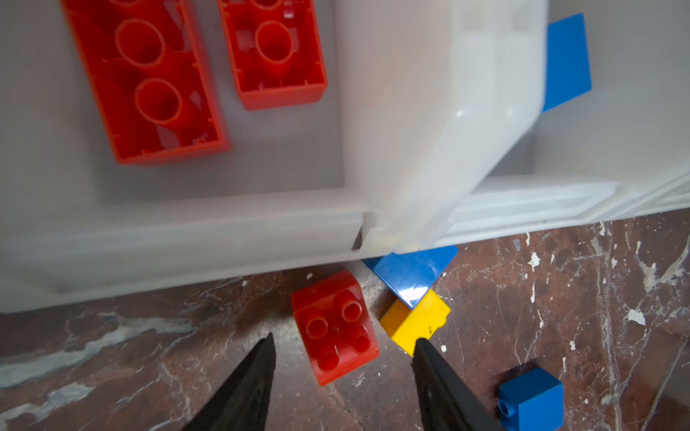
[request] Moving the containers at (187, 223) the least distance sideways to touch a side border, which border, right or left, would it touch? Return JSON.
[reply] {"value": "left"}
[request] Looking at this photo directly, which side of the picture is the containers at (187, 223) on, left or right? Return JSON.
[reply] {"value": "left"}
